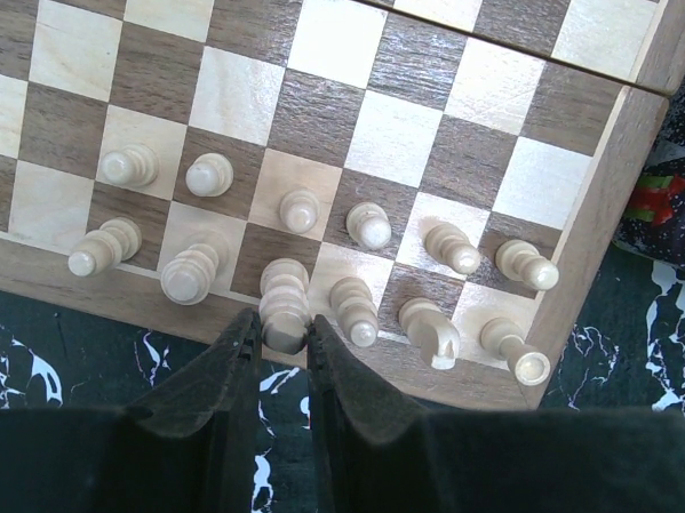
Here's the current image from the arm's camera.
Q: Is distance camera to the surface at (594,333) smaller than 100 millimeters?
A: no
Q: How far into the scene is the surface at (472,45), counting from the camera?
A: 18.7 centimeters
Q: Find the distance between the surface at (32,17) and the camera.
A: 16.8 centimeters
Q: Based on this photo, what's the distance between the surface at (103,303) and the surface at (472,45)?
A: 17.5 centimeters
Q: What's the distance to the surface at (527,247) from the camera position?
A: 20.0 centimeters
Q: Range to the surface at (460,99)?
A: 19.1 centimeters
